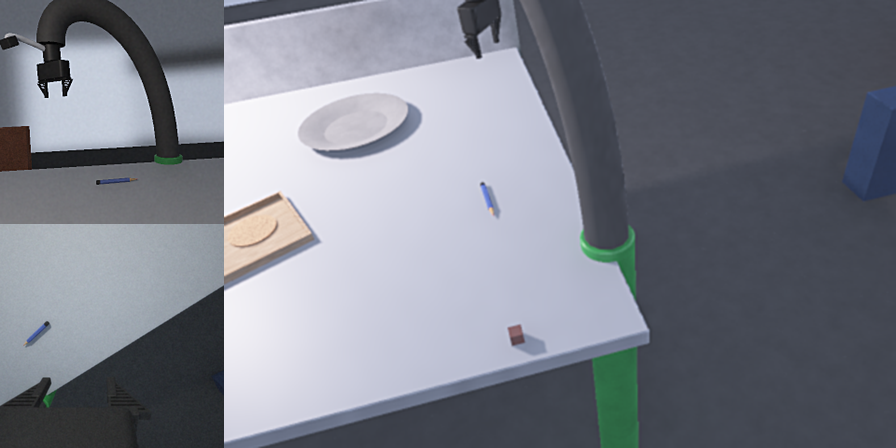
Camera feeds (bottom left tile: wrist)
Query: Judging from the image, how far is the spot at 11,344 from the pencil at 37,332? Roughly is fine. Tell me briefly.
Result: roughly 0.10 metres
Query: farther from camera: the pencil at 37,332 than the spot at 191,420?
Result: no
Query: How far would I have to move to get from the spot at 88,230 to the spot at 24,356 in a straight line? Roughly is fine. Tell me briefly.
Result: Approximately 0.36 metres.
